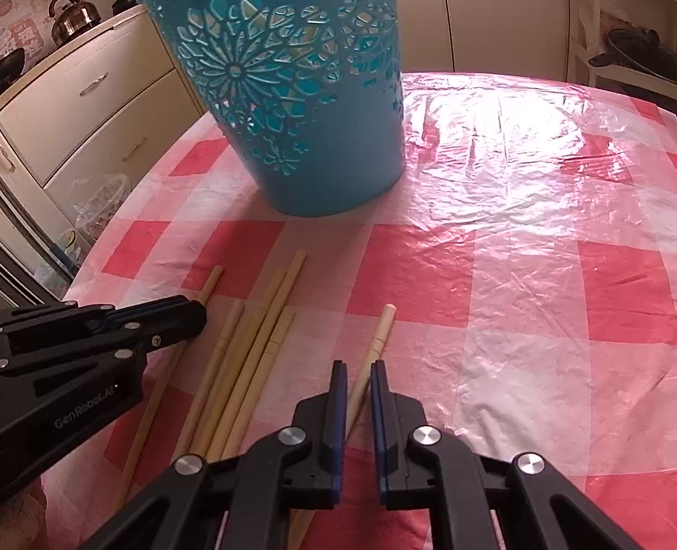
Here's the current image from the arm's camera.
What's the distance from my viewpoint to the spot at (492, 344)? Answer in m. No need to be exact. Return JSON.
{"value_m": 0.12}
Does the camera see the spot at (252, 84) at a greater distance than the spot at (383, 530)? Return JSON.
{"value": true}
How far into the scene is the basket at (301, 86), counting from the camera? Answer in m. No need to be exact. Return JSON.
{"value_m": 0.12}
is the spot at (168, 343) closer than 0.32m to the camera
Return JSON.
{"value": true}
Estimate how far from the lens the spot at (619, 417) is. Answer in m. No need to be exact. Return JSON.
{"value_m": 0.08}
Please give distance of the basket at (301, 86) from the spot at (492, 344). Answer in m. No need to be exact. Return JSON.
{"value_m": 0.13}
what is distance between the spot at (168, 343) and the spot at (167, 417)
Answer in m. No need to be exact. Return JSON.
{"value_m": 0.04}
